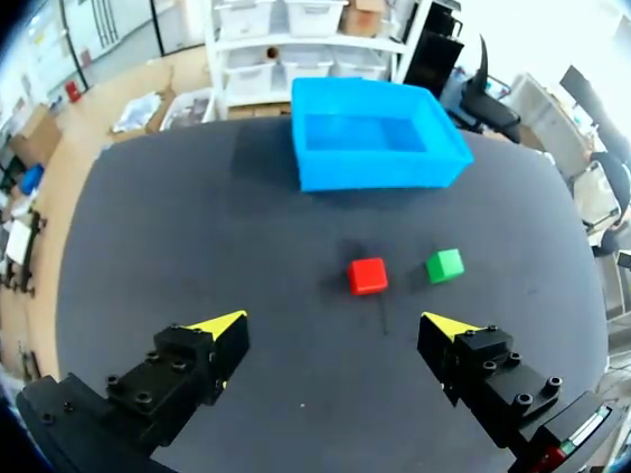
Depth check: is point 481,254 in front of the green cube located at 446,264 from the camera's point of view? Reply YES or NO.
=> NO.
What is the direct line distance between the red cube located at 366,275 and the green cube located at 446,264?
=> ~9.7 centimeters.
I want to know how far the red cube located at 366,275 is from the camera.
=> ~22.2 centimeters.
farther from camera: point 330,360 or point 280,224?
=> Point 280,224.
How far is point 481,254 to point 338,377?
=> ~25.0 centimeters.
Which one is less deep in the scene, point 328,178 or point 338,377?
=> Point 338,377.
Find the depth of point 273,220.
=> ~27.0 centimeters.
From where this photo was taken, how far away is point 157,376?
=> ~5.1 centimeters.
